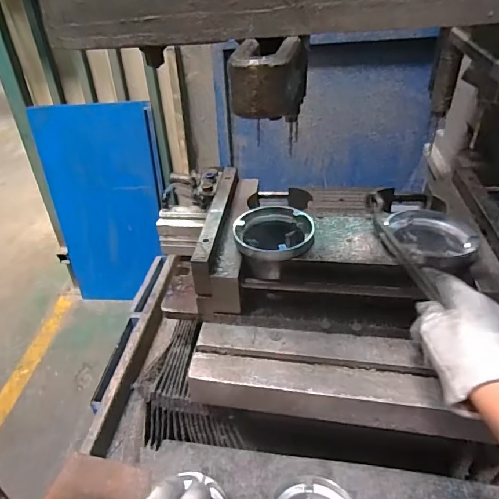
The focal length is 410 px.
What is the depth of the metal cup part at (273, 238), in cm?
51.0
